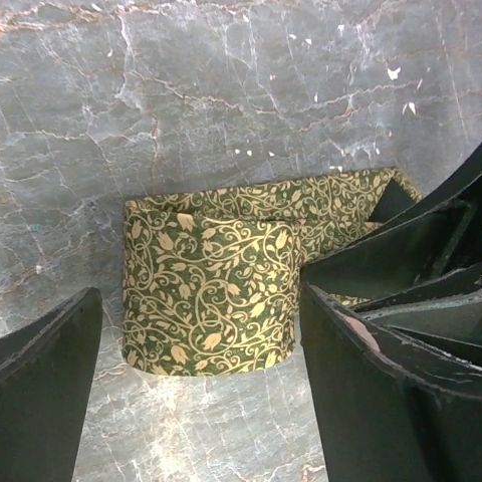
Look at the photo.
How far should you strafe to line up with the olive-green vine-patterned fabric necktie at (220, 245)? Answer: 0.8cm to the right
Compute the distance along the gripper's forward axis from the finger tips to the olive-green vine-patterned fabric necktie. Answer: about 2.1cm
